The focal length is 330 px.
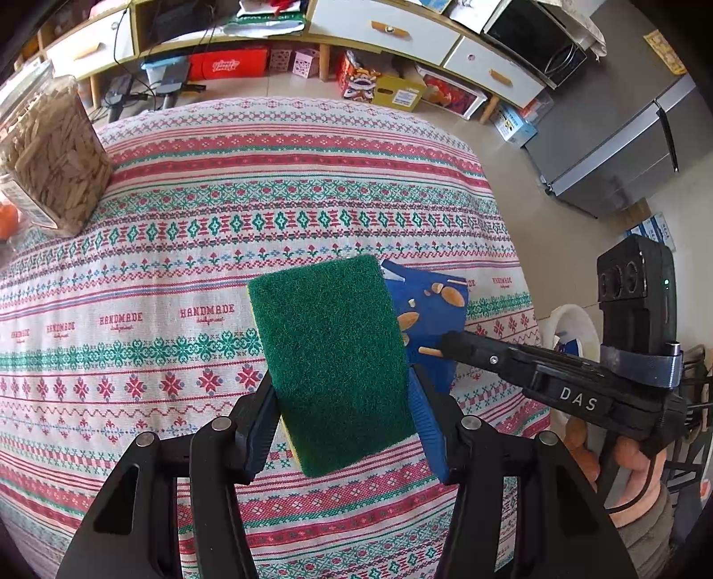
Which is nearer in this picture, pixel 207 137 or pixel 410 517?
pixel 410 517

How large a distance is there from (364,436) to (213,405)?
11.1 centimetres

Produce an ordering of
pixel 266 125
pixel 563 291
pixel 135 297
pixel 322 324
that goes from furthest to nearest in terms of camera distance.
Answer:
pixel 563 291 → pixel 266 125 → pixel 135 297 → pixel 322 324

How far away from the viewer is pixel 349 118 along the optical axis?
0.836ft

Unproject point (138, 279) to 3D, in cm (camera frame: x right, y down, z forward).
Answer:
(-15.0, -1.5, 15.4)

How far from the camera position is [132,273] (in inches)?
6.01

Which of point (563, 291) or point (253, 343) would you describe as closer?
point (253, 343)

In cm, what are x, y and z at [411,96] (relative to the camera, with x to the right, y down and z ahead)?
(21.7, -70.1, 73.0)

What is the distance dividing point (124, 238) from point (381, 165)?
240mm

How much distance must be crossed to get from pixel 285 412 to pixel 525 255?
927mm

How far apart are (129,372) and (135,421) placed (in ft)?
0.11

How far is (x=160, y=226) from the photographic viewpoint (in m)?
0.17

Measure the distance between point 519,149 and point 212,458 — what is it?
1549 millimetres

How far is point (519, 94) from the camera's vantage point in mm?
721

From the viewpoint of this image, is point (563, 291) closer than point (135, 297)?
No

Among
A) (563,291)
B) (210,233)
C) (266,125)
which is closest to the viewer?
(210,233)

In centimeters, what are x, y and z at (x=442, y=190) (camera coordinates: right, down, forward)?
(9.9, -11.7, 26.1)

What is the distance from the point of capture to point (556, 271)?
81.4 cm

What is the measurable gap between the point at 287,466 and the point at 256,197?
0.20 m

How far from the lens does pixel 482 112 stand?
2.991 feet

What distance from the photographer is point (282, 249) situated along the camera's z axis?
0.643 feet

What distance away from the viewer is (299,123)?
234 mm

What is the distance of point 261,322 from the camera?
0.09 metres
